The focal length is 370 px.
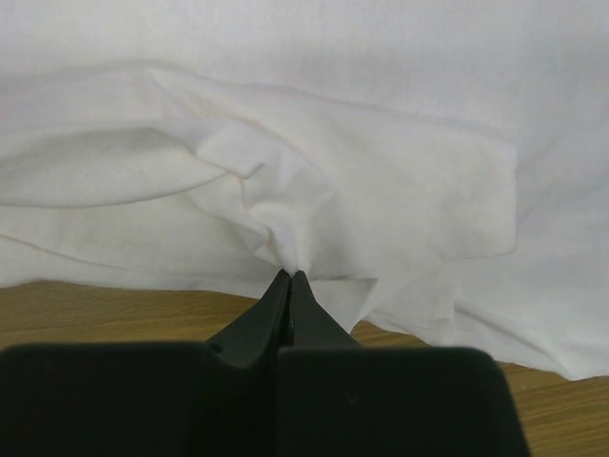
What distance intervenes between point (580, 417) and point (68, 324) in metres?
0.330

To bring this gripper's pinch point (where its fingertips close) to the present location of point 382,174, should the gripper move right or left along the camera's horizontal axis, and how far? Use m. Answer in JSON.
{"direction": "right", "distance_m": 0.039}

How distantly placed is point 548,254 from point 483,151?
8.0 cm

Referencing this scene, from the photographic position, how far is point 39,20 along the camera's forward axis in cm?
12.1

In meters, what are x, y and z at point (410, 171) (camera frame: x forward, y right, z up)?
(0.162, 0.045, 0.027)

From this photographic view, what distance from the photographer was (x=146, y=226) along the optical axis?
0.150 metres

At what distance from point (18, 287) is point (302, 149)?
5.04 inches

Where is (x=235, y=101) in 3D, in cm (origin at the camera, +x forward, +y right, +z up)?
(13.9, -2.7, 4.9)

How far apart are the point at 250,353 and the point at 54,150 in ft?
0.363

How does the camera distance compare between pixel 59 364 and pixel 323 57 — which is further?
pixel 323 57

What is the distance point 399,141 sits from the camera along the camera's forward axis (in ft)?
0.517

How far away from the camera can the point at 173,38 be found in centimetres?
13.1

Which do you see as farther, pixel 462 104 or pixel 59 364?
pixel 462 104

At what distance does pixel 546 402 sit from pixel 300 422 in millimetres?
291

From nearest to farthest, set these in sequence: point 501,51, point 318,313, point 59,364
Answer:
1. point 59,364
2. point 318,313
3. point 501,51

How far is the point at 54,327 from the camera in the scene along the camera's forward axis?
0.520 feet

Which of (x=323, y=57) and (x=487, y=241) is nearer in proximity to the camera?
(x=323, y=57)

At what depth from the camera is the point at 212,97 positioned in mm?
137

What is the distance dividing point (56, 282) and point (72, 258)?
1.7 cm

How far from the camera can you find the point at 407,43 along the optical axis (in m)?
0.149

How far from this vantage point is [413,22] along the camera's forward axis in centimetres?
14.7

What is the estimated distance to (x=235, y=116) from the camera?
140 millimetres

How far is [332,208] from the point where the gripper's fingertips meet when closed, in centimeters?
3.5

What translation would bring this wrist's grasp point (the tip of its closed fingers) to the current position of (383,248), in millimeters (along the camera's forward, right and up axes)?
(23, 41, 12)

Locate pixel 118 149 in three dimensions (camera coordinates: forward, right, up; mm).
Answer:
(135, -69, 31)

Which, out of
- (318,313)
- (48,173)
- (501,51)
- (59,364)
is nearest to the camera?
(59,364)

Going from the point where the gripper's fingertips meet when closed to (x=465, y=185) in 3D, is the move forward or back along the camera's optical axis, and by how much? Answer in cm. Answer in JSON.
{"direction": "forward", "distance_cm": 1.9}
